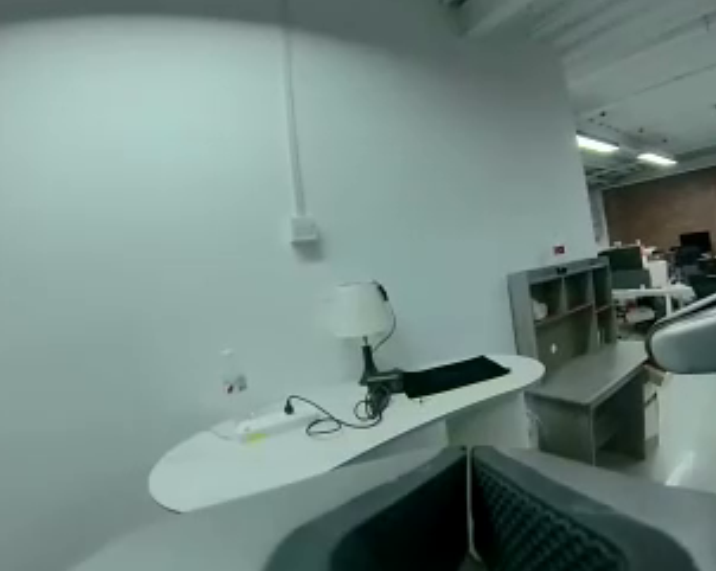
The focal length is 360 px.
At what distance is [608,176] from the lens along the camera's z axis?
3703mm

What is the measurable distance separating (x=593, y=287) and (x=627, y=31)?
1870mm

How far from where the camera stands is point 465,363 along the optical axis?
1.23 metres

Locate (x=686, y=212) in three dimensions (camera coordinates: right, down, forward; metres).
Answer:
(4.625, -1.099, 3.670)

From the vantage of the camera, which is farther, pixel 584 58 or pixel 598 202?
pixel 598 202

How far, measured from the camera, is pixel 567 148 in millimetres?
1965

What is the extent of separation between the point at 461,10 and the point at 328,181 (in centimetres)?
131.4

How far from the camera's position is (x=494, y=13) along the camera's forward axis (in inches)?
57.27

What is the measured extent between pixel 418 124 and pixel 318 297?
88.3 cm

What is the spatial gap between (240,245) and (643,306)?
13.787 feet

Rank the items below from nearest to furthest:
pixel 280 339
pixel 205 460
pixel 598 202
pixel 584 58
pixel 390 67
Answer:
pixel 205 460, pixel 280 339, pixel 390 67, pixel 584 58, pixel 598 202

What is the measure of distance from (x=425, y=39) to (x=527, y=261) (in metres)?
1.28

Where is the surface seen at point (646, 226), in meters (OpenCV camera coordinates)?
(3.934, -0.852, 3.864)

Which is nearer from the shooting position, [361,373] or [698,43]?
[361,373]

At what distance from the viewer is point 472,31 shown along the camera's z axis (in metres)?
1.62

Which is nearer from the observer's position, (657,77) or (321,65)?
(321,65)

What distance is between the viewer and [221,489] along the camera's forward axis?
0.72 m

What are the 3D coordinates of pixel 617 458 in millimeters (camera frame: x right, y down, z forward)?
(1504, 1093, 1661)

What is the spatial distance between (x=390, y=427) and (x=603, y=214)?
4.40m

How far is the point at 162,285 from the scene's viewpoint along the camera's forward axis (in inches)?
44.39

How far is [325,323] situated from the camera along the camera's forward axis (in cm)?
132.8

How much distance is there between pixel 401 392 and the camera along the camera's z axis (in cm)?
109.2

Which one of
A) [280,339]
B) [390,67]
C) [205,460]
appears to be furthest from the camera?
[390,67]
